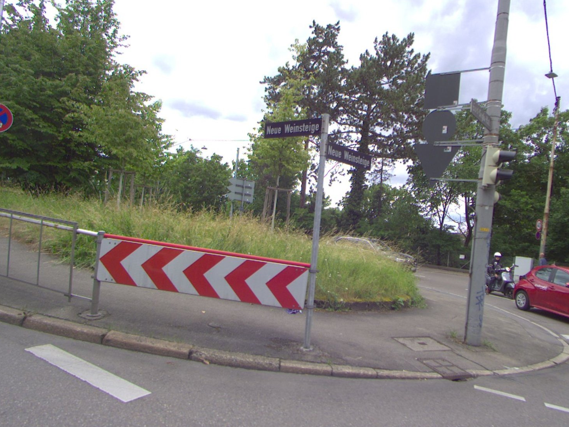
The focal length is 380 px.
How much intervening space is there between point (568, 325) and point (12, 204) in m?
16.4

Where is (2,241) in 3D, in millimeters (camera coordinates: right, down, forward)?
(-6224, 606, 8969)

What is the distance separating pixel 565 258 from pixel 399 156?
51.2ft

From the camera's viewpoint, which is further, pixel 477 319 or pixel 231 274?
pixel 477 319

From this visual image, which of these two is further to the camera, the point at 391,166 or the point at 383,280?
the point at 391,166

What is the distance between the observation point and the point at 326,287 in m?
6.95

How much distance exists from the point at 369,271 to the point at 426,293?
505 cm

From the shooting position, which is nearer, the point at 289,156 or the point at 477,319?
the point at 477,319

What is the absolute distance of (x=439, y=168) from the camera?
21.6ft

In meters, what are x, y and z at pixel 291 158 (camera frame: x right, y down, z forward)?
(0.23, -1.52, 11.20)

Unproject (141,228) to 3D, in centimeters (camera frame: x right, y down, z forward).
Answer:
(-310, 32, 862)

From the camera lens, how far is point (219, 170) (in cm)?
5297

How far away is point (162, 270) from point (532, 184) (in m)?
31.9

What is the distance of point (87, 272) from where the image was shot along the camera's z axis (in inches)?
273

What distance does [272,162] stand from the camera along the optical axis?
11.1 m

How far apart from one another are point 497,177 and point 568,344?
436cm

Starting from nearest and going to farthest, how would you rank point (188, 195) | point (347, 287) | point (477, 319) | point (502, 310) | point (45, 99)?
point (477, 319) < point (347, 287) < point (502, 310) < point (45, 99) < point (188, 195)

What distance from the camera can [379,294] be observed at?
25.8 feet

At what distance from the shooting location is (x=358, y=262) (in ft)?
27.2

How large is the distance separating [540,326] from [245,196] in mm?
13445

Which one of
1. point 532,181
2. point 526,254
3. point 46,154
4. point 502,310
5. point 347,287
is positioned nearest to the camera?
point 347,287

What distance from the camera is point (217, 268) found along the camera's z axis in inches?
181

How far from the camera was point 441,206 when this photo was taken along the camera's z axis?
24.9m
